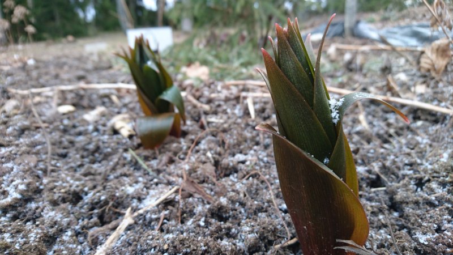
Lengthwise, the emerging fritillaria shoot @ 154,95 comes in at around 10.9 centimetres.
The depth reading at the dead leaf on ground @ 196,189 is 33.6 centimetres.
